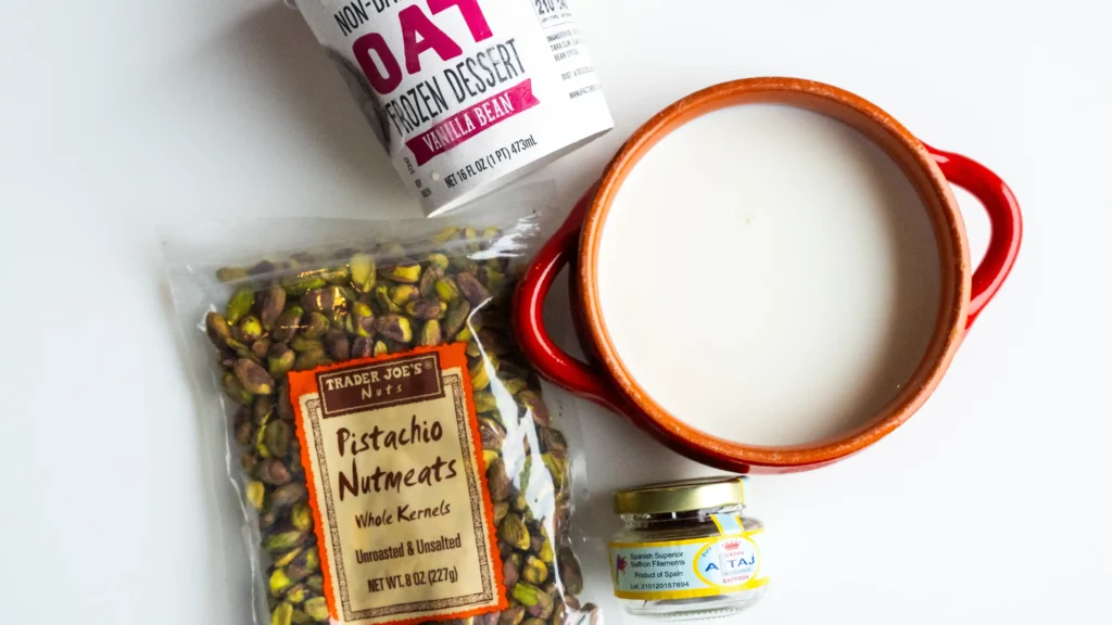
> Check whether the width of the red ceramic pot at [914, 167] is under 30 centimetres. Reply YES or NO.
YES
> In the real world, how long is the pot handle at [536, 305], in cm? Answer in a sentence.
It's about 7.4 centimetres long.
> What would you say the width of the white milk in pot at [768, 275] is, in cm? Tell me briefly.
Probably around 13.5 centimetres.
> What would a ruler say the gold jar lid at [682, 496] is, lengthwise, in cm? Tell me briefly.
Approximately 5.0 centimetres.
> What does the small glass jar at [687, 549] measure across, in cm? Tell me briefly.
About 5.8 centimetres across.
